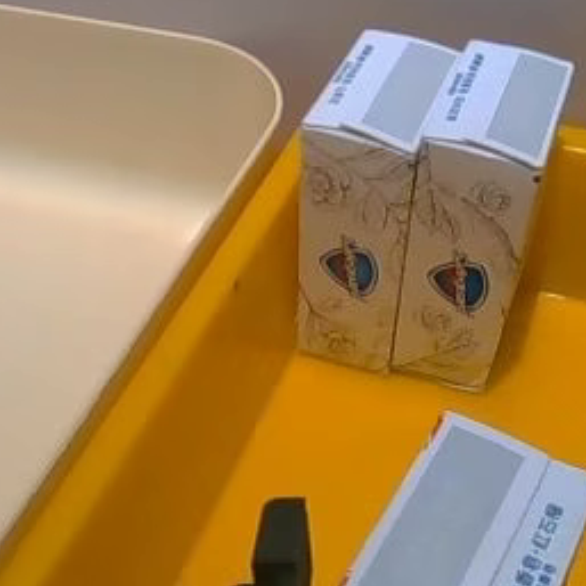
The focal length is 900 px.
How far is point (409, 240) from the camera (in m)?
0.276
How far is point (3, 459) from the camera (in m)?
0.301
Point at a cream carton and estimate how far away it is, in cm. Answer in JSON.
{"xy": [363, 121], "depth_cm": 25.5}
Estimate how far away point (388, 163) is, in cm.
25.5
